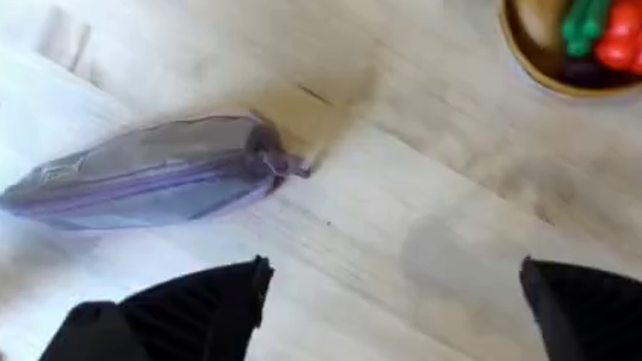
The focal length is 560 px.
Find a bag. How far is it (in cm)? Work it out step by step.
Position in the image: (147, 171)
Edges: (8, 211), (282, 146)
Size in the image = sqrt((282 - 8)^2 + (211 - 146)^2) = 282 px
True size ≈ 22.3 cm
Distance = focal length * true size / size in the image = 560 * 22.3 / 282 = 44.3 cm
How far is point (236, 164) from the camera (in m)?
0.439
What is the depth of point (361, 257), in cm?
49.7
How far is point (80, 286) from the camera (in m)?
0.535
